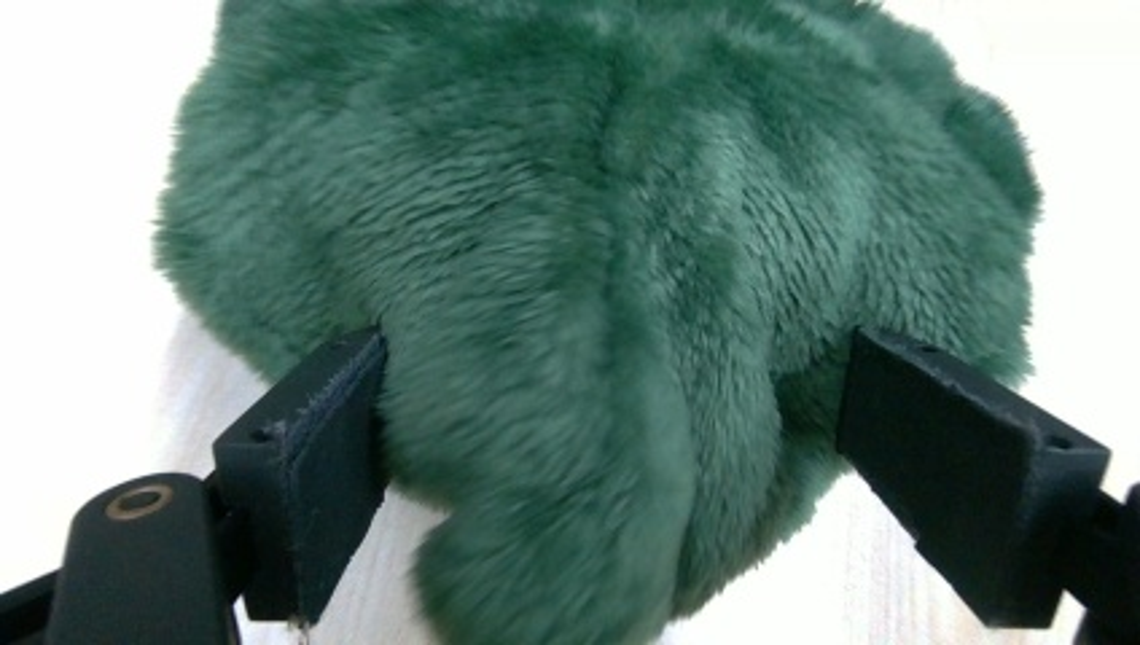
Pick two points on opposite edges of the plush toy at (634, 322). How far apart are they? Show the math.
Actual size ≈ 12.2 cm
Opposite edges: (205, 322), (1025, 322)
Apparent size = 1025 − 205 = 820 px
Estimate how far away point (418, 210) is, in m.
0.077
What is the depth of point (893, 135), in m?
0.081
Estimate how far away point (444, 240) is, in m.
0.076
